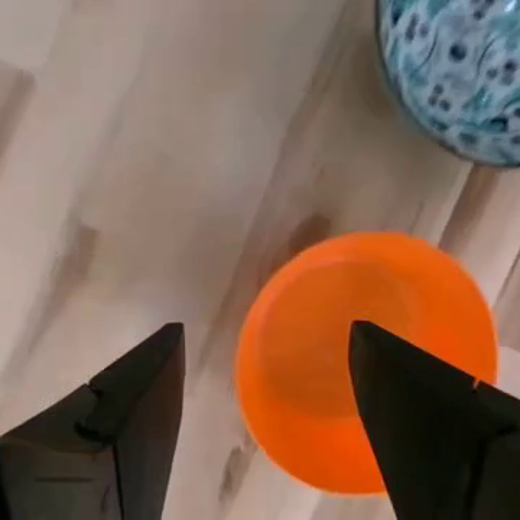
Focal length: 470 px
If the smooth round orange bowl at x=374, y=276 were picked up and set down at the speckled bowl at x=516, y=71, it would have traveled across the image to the right.
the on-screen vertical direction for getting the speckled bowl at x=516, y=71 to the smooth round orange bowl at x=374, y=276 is down
